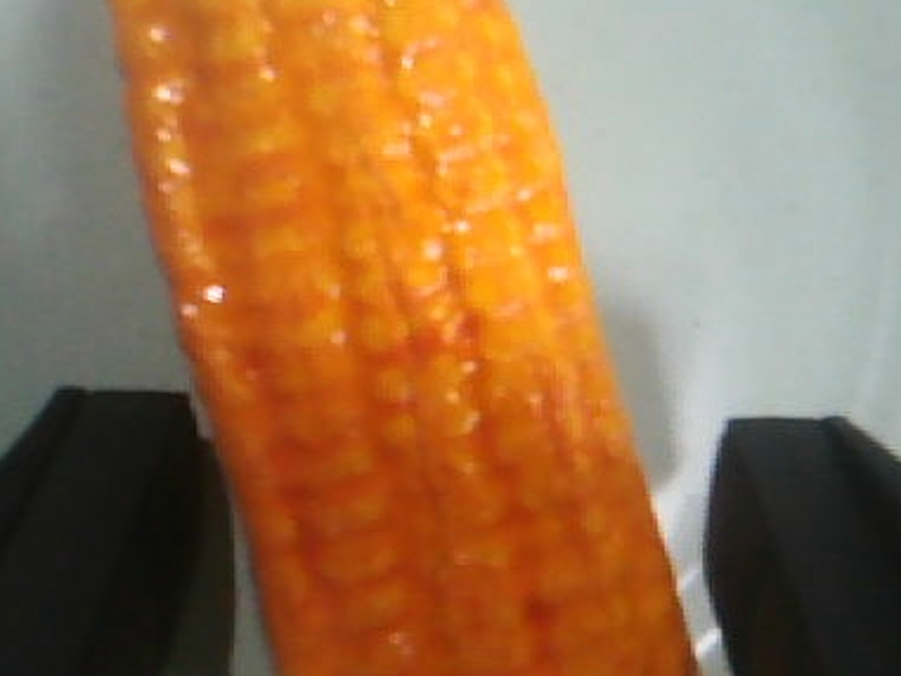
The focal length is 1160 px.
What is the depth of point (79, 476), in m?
0.095
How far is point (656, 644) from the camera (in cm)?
10.0
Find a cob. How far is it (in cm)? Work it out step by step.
Position in the image: (348, 161)
Opposite edges: (193, 368), (581, 260)
Size in pixels = sqrt((581 - 193)**2 + (368 - 260)**2) = 403 px
Real size ~ 3.6 cm
Depth = focal length * real size / size in pixels = 1160 * 3.6 / 403 = 10.4 cm
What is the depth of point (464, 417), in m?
0.100
